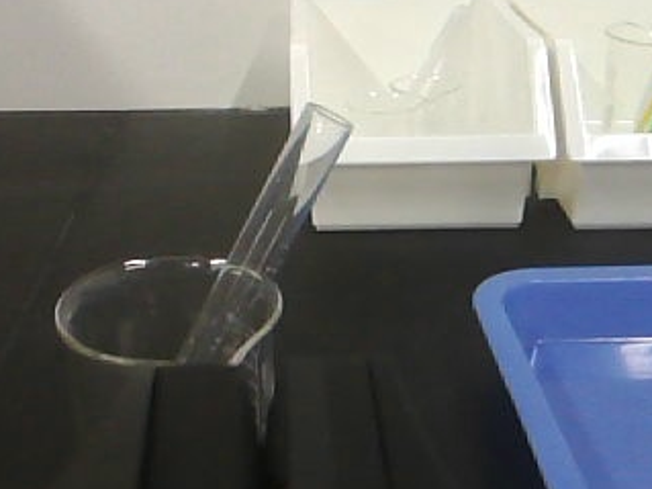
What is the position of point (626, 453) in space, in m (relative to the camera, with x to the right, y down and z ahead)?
(0.120, 0.083, 0.422)

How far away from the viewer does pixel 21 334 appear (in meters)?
0.511

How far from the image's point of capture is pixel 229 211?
0.652 metres

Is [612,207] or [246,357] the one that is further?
[612,207]

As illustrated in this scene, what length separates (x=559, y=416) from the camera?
1.462 feet

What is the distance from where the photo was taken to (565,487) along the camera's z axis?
353 millimetres

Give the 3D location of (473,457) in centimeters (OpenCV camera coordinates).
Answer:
(5.9, 8.5, 41.9)

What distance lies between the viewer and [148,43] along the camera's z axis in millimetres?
836

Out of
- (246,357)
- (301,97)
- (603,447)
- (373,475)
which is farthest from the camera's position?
(301,97)

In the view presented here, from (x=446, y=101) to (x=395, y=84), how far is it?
0.163 feet

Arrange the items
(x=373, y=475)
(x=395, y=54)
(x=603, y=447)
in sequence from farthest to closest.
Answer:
(x=395, y=54) → (x=603, y=447) → (x=373, y=475)

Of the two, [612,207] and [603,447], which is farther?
[612,207]

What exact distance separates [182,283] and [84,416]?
6.3cm

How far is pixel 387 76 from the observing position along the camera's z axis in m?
0.789

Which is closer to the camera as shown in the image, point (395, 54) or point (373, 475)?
point (373, 475)

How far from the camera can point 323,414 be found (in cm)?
10.0

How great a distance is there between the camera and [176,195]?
679mm

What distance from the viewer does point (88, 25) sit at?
82.9 cm

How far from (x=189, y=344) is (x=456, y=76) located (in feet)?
1.520

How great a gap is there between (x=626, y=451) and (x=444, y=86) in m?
0.407

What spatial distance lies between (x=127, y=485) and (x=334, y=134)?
0.806 ft

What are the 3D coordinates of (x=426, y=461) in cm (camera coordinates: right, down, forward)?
(0.9, 2.0, 9.6)

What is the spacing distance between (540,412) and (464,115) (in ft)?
1.201
